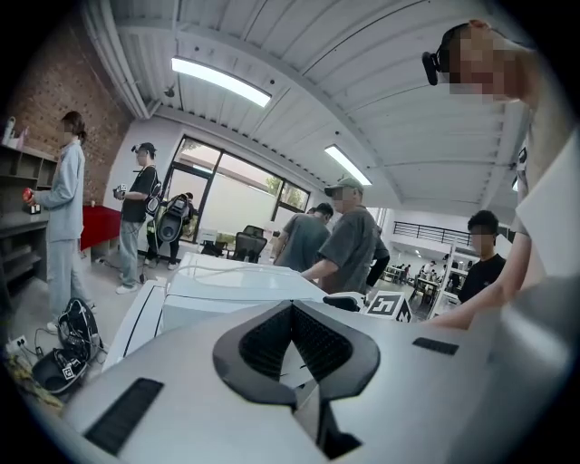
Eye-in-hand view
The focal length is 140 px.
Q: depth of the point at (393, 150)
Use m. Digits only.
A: 1.654
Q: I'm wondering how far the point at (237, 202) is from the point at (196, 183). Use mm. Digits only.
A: 1028
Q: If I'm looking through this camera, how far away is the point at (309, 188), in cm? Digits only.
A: 384.7
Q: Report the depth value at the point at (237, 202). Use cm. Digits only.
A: 309.8
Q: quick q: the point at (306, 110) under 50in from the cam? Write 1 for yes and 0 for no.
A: 0
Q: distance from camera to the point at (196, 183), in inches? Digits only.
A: 99.0
